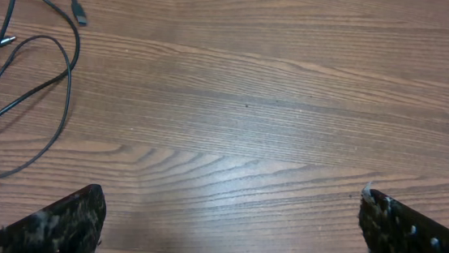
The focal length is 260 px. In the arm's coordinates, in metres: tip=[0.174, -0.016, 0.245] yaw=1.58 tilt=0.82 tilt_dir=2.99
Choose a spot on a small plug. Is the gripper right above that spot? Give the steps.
Small plug: at (77, 9)
Where the gripper would land: (200, 202)
Offset right in the picture ≈ -0.197 m
Offset up in the picture ≈ 0.268 m
Picture right, in the arm's axes = (cos(yaw), sin(yaw)) = (cos(1.58), sin(1.58)) = (-0.009, 1.000)
Picture up, in the arm's axes = (-sin(yaw), cos(yaw)) = (-1.000, -0.009)
Move = offset right × picture right + offset up × picture up = -0.197 × (-0.009, 1.000) + 0.268 × (-1.000, -0.009) = (-0.266, -0.199) m
New position = tip + move = (0.174, -0.016) + (-0.266, -0.199) = (-0.092, -0.215) m
Length of the move = √((-0.266)² + (-0.199)²) = 0.332 m
Lined up (within 0.02 m)? 0.332 ≥ 0.02, so no
